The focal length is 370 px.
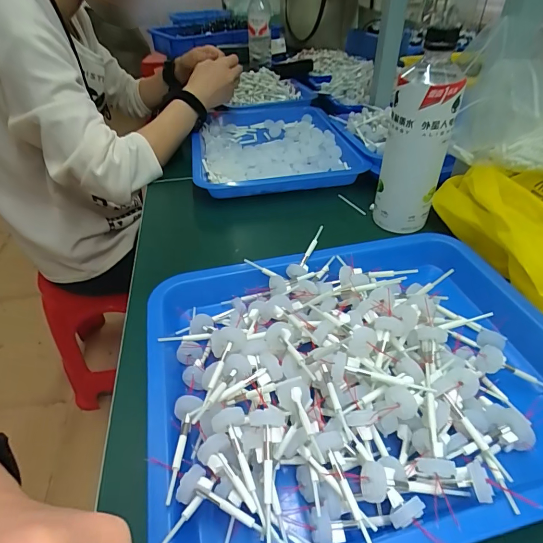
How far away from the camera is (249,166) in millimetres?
587

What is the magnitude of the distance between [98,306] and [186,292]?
62.9 cm

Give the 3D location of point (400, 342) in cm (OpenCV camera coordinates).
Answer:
(9.9, 5.5, 28.6)

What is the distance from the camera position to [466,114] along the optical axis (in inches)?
16.99

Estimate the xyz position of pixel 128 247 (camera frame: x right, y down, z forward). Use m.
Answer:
(-0.310, -0.051, 0.806)

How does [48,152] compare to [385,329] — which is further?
[48,152]

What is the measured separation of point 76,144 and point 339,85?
1.896ft

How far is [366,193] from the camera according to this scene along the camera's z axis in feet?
1.733

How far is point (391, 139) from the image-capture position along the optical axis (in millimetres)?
419

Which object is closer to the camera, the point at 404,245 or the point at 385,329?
the point at 385,329

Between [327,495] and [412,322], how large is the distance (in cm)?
13.4

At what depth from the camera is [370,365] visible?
26.2 centimetres

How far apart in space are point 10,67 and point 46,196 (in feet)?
0.792

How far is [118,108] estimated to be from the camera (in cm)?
90.3

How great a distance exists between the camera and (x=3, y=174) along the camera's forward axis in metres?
0.644

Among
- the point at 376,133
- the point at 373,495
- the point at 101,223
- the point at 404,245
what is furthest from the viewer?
the point at 101,223

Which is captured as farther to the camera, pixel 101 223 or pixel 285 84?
pixel 285 84

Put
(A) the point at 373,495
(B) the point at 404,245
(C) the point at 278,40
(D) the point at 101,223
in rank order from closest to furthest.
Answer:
(A) the point at 373,495 < (B) the point at 404,245 < (D) the point at 101,223 < (C) the point at 278,40

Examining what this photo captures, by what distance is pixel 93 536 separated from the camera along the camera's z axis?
113 millimetres

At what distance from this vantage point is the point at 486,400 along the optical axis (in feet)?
0.902

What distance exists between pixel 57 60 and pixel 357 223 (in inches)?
17.88

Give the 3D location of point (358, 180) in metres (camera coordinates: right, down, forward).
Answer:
(0.128, -0.134, 0.549)

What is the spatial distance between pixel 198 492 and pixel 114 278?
69.2 cm
